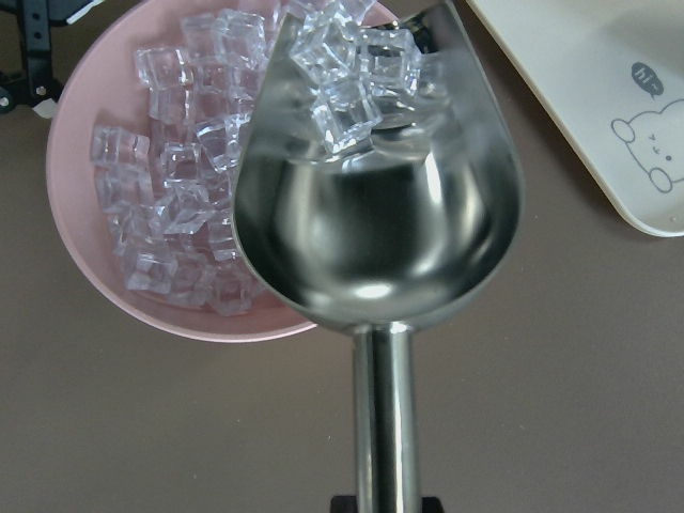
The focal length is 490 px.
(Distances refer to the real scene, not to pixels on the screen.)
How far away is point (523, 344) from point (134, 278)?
0.757ft

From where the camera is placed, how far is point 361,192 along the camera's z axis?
132 millimetres

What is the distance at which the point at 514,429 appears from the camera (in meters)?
0.291

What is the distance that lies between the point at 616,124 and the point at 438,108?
0.844ft

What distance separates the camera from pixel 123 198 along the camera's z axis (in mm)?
286

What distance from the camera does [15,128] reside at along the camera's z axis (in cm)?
36.1

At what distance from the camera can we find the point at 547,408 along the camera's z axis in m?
0.293

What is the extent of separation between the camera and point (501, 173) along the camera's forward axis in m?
0.136

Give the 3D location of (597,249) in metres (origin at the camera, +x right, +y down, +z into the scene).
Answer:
(0.163, -0.003, 0.316)

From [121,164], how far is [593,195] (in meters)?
0.296

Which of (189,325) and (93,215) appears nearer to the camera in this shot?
(189,325)

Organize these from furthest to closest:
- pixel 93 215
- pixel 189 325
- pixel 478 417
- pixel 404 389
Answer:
pixel 478 417 > pixel 93 215 > pixel 189 325 > pixel 404 389

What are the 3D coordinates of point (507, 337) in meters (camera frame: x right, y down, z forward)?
(0.101, 0.051, 0.304)

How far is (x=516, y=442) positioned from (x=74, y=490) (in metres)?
0.264

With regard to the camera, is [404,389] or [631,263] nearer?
[404,389]

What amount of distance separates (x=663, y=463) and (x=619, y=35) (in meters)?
0.287

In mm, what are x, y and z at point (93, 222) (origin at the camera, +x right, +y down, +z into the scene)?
(-137, -18, 270)

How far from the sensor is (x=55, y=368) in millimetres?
314

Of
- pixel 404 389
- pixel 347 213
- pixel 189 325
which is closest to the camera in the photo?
pixel 404 389

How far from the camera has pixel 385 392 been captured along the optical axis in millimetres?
109

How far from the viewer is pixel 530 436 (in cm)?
28.9

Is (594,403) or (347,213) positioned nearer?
(347,213)
